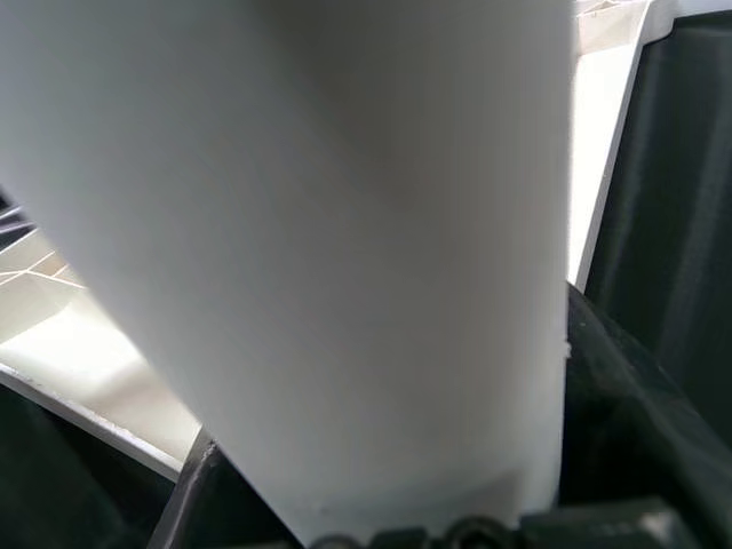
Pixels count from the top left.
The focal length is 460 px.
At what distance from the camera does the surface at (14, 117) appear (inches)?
Around 1.7 inches
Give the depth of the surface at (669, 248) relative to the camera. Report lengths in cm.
Around 25.1 centimeters
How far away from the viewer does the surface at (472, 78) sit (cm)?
Around 4.5 centimeters
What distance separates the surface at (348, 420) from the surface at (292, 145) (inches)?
Around 1.4 inches
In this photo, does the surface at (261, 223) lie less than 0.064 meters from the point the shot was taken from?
Yes
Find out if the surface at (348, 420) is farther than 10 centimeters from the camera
No
